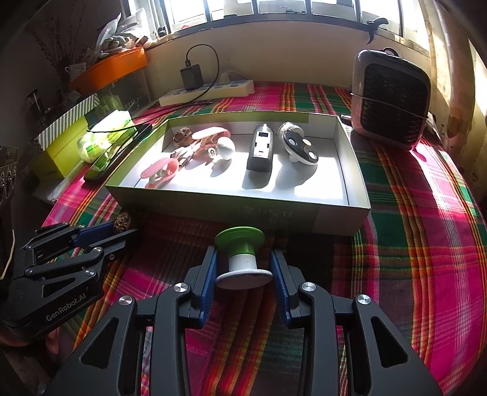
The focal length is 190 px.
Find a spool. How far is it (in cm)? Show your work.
Position in the image: (240, 242)
Endpoints: (242, 226), (244, 289)
Size in the image = √((244 − 242)² + (289 − 226)²) = 63 px
Physical size ≈ 3.8 cm
Distance = focal length × physical size / size in the image = 190 × 3.8 / 63 = 11.5 cm
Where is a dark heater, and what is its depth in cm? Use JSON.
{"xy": [386, 113], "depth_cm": 16.7}
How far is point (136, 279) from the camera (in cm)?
13.1
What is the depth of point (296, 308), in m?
0.069
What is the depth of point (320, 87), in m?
0.395
